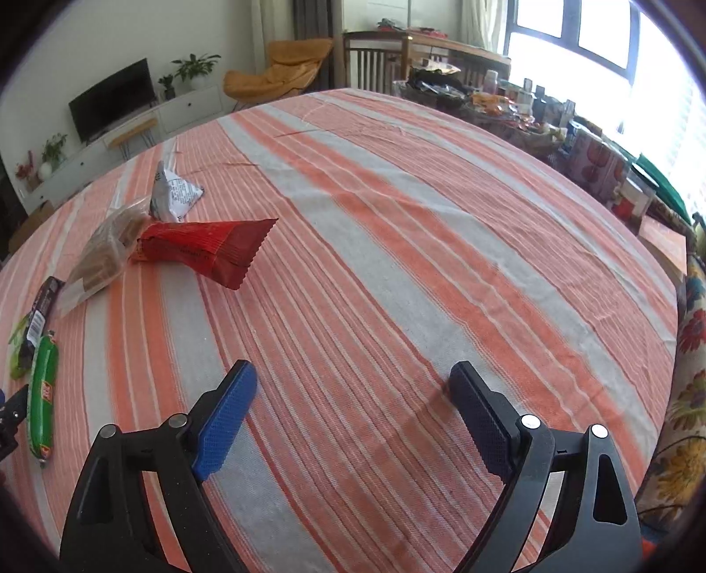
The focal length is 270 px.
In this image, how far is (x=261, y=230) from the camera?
0.422 feet

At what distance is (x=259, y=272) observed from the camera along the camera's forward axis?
0.153 meters

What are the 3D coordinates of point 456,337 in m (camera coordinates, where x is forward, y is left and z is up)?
(0.126, -0.051, -0.025)

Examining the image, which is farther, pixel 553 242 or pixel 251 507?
pixel 553 242

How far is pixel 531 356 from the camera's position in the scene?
0.382 feet

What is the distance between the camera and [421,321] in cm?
13.2

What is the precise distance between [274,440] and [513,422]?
0.295 ft

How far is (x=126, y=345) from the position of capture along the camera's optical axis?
120 mm

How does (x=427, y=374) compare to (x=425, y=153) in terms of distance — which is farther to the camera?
(x=425, y=153)

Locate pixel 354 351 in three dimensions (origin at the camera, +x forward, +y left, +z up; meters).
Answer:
(0.123, -0.001, -0.030)

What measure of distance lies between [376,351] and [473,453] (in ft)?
0.213

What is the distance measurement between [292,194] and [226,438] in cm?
17.9

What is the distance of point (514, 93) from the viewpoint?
1.780ft

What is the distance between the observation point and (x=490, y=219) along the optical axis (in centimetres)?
18.5

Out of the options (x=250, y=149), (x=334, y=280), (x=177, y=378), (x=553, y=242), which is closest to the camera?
(x=177, y=378)

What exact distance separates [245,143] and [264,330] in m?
0.270

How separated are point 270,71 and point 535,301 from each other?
2.284m

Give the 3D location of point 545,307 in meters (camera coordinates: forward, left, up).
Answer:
(0.135, -0.117, -0.012)

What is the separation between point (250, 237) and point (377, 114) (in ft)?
1.070

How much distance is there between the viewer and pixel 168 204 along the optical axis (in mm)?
170

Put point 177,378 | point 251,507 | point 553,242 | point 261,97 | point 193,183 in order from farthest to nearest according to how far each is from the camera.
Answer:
point 261,97 > point 193,183 > point 553,242 > point 177,378 > point 251,507

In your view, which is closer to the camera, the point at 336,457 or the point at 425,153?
the point at 336,457

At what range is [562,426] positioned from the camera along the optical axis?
0.091 metres
